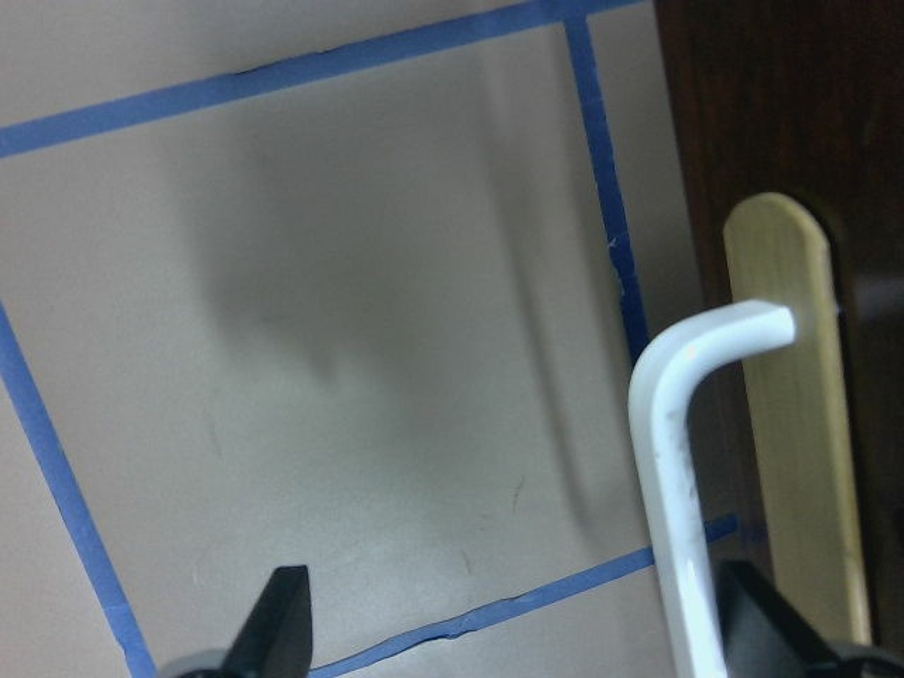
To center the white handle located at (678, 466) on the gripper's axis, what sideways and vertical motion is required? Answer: The in-plane displacement from the gripper axis to the white handle located at (678, 466) amounts to 45 mm to the right and 24 mm up.
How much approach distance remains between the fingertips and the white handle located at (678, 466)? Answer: The white handle located at (678, 466) is 11 mm ahead.
